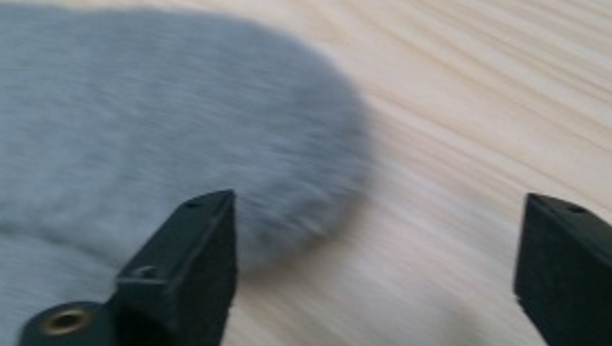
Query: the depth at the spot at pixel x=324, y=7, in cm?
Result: Approximately 18.4cm.
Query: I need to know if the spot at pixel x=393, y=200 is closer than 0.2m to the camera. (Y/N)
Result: Y
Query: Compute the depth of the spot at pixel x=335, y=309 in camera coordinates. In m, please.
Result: Depth: 0.128m.
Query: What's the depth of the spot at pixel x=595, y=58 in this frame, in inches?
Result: Looks like 6.5in.
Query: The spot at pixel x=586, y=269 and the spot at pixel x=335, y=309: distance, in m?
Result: It comes to 0.068m.
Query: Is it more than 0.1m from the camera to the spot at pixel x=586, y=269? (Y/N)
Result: N
